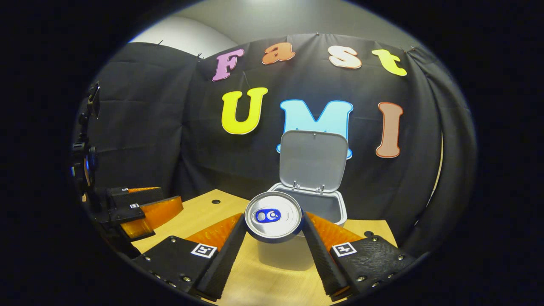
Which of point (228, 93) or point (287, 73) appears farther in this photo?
point (228, 93)

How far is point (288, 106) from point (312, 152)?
364 millimetres

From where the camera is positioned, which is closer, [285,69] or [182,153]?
[285,69]

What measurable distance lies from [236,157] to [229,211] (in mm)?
354

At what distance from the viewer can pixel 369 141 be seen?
1.648 feet

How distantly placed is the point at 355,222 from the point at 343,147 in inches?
21.87

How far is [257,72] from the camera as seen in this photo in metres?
0.657

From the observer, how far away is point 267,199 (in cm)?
14.6

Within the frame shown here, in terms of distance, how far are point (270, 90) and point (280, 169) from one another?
1.647 ft

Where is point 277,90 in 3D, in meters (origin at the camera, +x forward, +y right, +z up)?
(0.624, 0.021, 0.393)

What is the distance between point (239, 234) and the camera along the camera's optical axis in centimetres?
10.8

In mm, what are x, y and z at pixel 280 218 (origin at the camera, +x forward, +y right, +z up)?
(128, 7, -72)

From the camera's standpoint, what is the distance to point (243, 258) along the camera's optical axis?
1.050 ft

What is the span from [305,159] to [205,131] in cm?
75.2

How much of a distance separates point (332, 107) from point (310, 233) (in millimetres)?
587

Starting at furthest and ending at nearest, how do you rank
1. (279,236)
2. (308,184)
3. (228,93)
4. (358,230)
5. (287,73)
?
(228,93)
(287,73)
(358,230)
(308,184)
(279,236)

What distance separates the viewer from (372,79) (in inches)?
16.91

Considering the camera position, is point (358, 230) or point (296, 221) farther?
point (358, 230)

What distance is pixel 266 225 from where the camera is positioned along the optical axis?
0.123 meters

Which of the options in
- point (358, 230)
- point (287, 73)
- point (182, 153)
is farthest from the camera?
point (182, 153)

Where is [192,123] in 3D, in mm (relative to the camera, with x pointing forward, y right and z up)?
(869, -615, 295)

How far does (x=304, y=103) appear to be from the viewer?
57.7cm

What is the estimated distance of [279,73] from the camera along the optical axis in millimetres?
610
